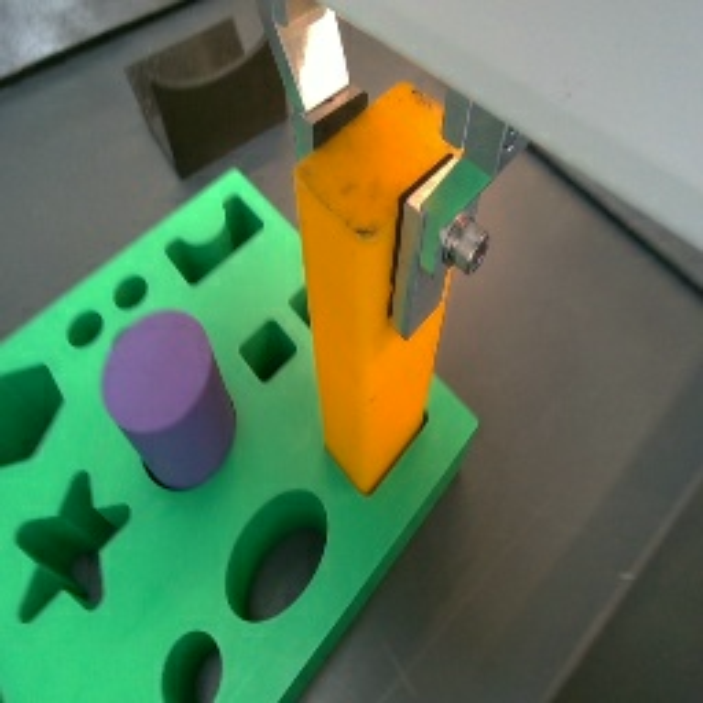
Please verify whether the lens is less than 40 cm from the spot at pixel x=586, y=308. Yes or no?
yes

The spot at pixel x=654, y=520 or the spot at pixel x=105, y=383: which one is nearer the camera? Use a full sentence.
Checking the spot at pixel x=654, y=520 against the spot at pixel x=105, y=383, the one with less depth is the spot at pixel x=105, y=383.

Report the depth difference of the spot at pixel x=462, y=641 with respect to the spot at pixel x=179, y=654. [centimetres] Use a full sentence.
With the spot at pixel x=179, y=654 set to zero depth, the spot at pixel x=462, y=641 sits at 3.7 cm.

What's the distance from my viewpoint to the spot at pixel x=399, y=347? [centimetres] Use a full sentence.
The z-distance from the camera to the spot at pixel x=399, y=347 is 15.9 cm.

